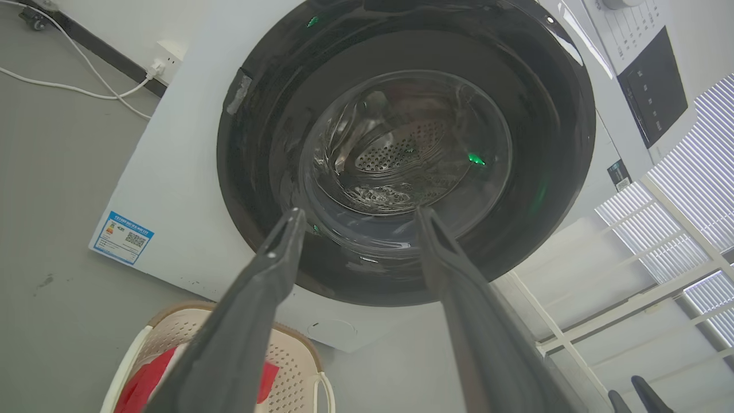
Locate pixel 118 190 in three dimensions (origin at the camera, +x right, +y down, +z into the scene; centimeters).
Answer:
(-36.4, -1.0, 40.4)

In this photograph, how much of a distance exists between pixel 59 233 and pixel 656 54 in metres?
1.008

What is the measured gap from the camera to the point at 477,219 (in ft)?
1.529

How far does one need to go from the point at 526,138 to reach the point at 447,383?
93.3 centimetres

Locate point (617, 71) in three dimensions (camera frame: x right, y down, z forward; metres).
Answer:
(0.349, -0.174, 0.372)

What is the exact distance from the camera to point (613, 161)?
45.2cm

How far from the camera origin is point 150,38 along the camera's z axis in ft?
2.753

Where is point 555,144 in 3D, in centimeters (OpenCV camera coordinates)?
(25.8, -7.2, 37.4)

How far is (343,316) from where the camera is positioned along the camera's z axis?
634mm

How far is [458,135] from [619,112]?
0.243 meters

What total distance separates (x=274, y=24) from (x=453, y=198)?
1.206 ft

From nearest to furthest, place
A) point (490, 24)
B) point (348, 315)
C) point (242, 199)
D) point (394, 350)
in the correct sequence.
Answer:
point (490, 24), point (242, 199), point (348, 315), point (394, 350)

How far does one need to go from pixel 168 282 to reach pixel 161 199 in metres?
0.235

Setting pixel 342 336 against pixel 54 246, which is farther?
pixel 342 336

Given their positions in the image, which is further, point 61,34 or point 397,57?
point 61,34

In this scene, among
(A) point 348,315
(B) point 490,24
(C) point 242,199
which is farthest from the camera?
(A) point 348,315

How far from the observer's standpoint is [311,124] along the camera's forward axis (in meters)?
0.359

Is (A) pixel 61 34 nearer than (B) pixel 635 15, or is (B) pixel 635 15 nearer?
(B) pixel 635 15

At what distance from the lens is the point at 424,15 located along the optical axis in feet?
0.929

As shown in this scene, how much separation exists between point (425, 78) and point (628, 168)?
0.408 metres

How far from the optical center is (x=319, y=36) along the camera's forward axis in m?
0.285

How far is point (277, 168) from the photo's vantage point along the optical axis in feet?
1.242

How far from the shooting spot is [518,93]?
341 millimetres
